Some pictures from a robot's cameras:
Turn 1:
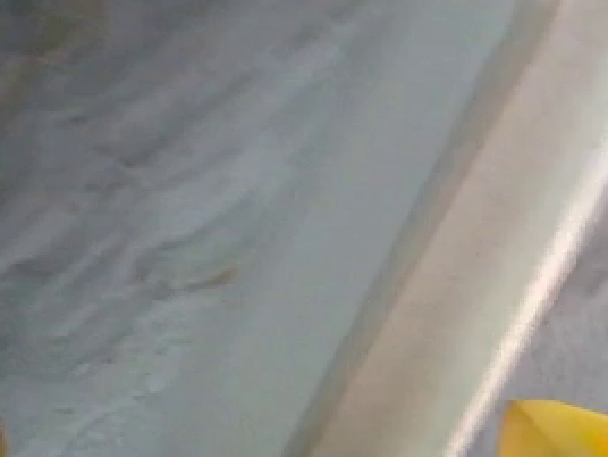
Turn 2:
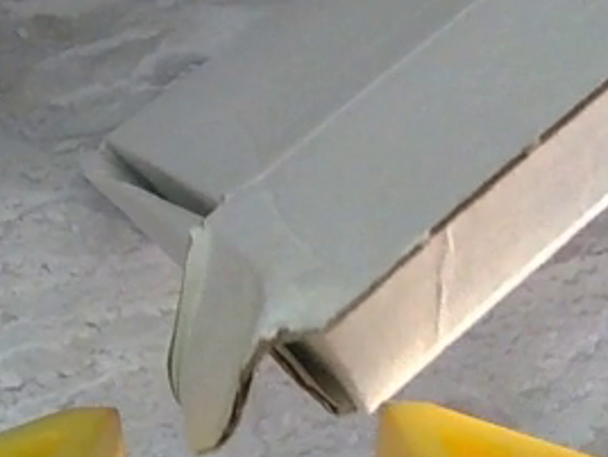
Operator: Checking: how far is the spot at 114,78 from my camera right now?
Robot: Around 22.1 cm.
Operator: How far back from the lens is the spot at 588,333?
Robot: That's 25.3 cm.
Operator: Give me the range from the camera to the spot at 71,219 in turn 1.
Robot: 23.8 cm, roughly.
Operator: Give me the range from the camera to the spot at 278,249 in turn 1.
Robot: The depth is 24.0 cm.
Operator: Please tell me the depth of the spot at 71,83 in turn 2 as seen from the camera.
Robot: Depth: 21.8 cm.
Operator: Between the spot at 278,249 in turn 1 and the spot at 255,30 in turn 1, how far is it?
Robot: Estimated: 5.9 cm.
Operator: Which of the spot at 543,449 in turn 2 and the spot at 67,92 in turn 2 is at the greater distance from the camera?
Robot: Looks like the spot at 67,92 in turn 2.
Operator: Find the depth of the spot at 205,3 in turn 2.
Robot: Roughly 22.5 cm from the viewpoint.
